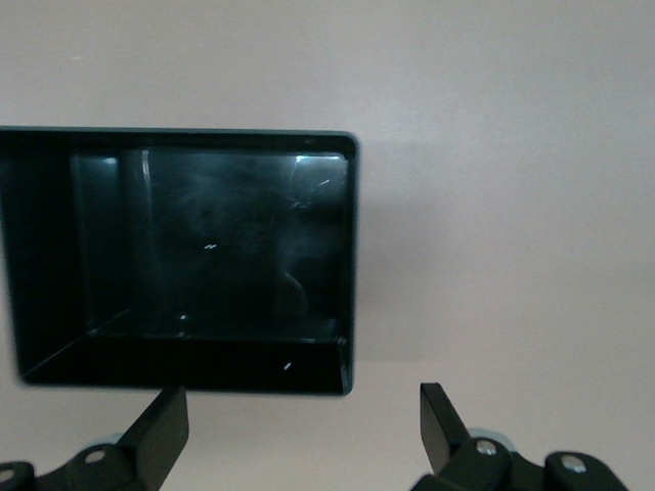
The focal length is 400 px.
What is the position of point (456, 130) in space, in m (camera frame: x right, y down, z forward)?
(0.134, -0.123, 0.416)

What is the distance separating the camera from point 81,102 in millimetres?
420

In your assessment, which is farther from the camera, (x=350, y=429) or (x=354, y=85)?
(x=350, y=429)

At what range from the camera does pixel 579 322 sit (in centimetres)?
45.2

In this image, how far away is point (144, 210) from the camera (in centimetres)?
44.1

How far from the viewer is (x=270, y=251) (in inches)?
17.55

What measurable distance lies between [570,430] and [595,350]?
0.105 meters

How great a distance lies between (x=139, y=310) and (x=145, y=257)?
66 millimetres

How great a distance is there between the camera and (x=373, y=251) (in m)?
0.442

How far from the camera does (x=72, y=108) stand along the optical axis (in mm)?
421

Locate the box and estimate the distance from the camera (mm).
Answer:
[206, 247], 447 mm

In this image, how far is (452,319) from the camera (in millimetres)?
455

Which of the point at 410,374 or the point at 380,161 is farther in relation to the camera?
the point at 410,374

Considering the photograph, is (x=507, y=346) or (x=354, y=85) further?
(x=507, y=346)

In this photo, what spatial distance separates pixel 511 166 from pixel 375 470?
1.306ft

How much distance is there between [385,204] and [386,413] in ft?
0.833

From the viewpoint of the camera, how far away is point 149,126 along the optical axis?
0.424m

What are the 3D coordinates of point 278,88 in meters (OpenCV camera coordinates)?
(-0.053, -0.166, 0.412)
